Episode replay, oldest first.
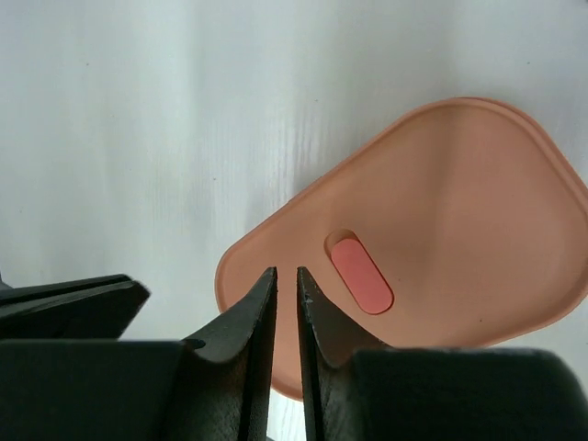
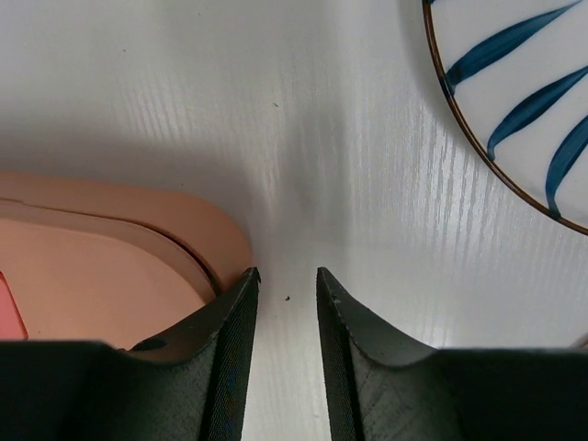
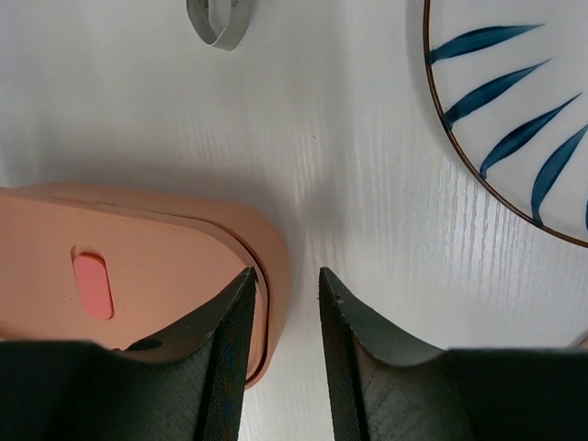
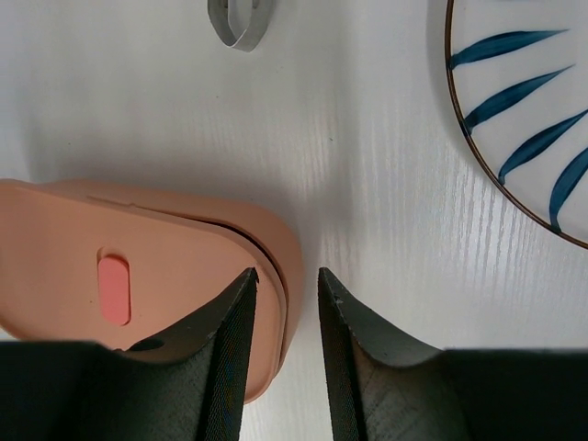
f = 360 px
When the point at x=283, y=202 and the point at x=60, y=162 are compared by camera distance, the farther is the point at x=60, y=162.
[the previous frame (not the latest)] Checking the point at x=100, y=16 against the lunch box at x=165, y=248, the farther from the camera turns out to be the point at x=100, y=16.
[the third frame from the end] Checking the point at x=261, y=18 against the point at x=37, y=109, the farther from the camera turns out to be the point at x=37, y=109.
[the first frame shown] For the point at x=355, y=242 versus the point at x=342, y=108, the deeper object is the point at x=342, y=108.
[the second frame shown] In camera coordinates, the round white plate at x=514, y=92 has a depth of 0.122 m.
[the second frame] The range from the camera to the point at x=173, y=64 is 0.145 m.
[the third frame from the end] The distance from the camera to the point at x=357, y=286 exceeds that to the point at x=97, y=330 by 0.031 m.
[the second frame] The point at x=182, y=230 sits 0.126 m from the camera.
